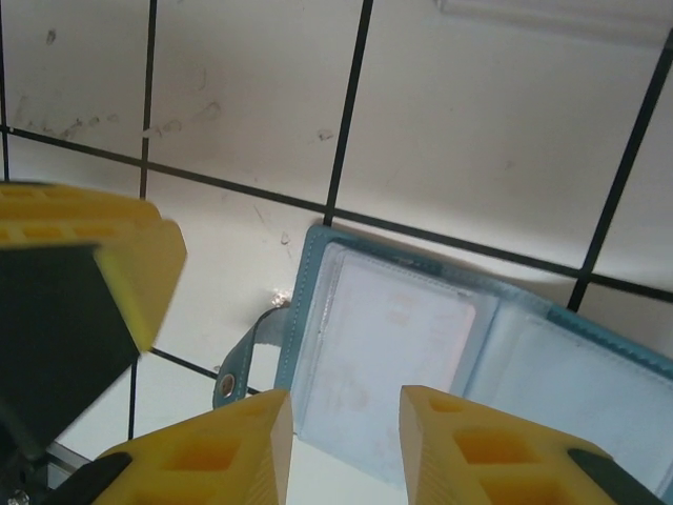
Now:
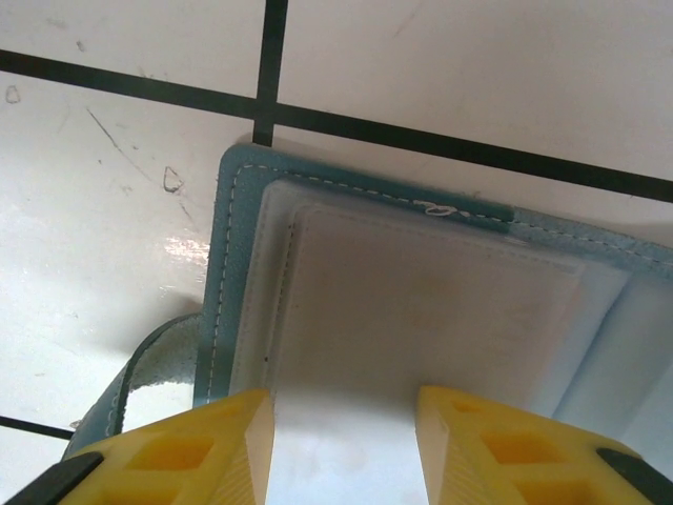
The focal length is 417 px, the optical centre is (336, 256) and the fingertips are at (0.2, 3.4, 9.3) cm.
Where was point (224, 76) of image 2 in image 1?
[313, 194]
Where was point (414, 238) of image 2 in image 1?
[391, 272]
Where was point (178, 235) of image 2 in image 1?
[283, 264]
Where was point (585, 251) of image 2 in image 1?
[478, 286]
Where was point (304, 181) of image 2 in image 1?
[344, 243]
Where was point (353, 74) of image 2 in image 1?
[369, 197]
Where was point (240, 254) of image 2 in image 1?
[312, 276]
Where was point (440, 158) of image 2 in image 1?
[408, 236]
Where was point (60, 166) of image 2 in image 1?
[237, 229]
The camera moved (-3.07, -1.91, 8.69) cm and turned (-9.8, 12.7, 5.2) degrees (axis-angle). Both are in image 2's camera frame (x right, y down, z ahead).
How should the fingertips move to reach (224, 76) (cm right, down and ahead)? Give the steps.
Same point in image 1: (313, 194)
Lens distortion: small
With the camera's turn undone = (313, 194) rotated by (9.8, -12.7, -5.2) degrees = (205, 121)
Disparity in y = 121 - 76 = 45 px
Pixels from centre = 121 - 256 = -135 px
Depth = (focal length * move down - pixels from centre * move ahead) / disparity = (417 * (-1.91) - (-135) * 8.69) / 45 = (-796.47 - (-1173.15)) / 45 = 376.68 / 45 = 8.4 cm
Right of the camera = (x - centre x) * depth / focal length = (224 - 336) * 8.4 / 417 = -2.3 cm
Down from the camera = (y - centre y) * depth / focal length = (76 - 256) * 8.4 / 417 = -3.6 cm
From the fingertips = (right, down, depth) - fingertips = (-2.3, -3.6, 8.4) - (0.2, 3.4, 9.3) = (-2.5, -7.0, -0.9) cm
Between the fingers? no
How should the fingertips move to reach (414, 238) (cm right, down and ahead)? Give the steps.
Same point in image 1: (391, 272)
Lens distortion: small
With the camera's turn undone = (391, 272) rotated by (9.8, -12.7, -5.2) degrees = (296, 199)
Disparity in x = 296 - 414 = -118 px
Pixels from centre = 296 - 336 = -40 px
Depth = (focal length * move right - pixels from centre * move ahead) / disparity = (417 * (-3.07) - (-40) * 8.69) / (-118) = (-1280.19 - (-347.6)) / (-118) = -932.59 / (-118) = 7.9 cm
Right of the camera = (x - centre x) * depth / focal length = (414 - 336) * 7.9 / 417 = 1.5 cm
Down from the camera = (y - centre y) * depth / focal length = (238 - 256) * 7.9 / 417 = -0.3 cm
From the fingertips = (right, down, depth) - fingertips = (1.5, -0.3, 7.9) - (0.2, 3.4, 9.3) = (1.3, -3.7, -1.4) cm
Between the fingers? no
